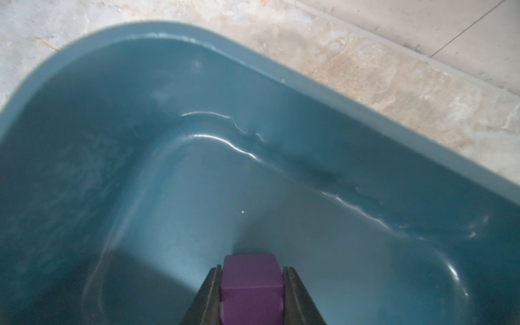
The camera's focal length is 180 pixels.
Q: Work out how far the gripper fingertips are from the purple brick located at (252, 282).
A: 2.1 centimetres
